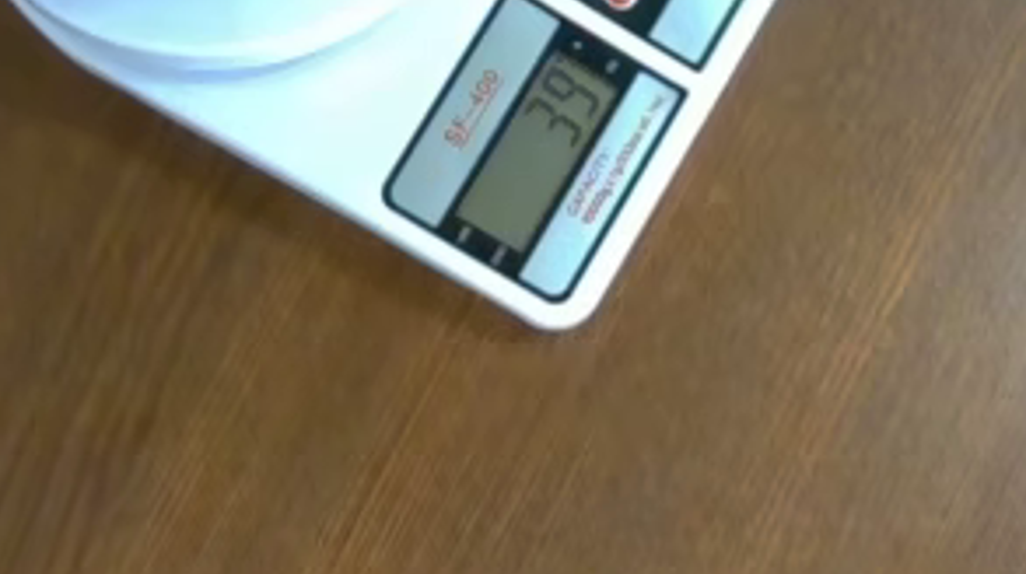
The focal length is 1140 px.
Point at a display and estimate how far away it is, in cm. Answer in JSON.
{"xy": [569, 103], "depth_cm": 30.0}
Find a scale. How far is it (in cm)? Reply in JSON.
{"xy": [435, 5], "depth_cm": 29.7}
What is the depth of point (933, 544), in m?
0.31
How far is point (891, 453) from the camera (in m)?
0.31
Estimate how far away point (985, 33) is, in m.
0.32
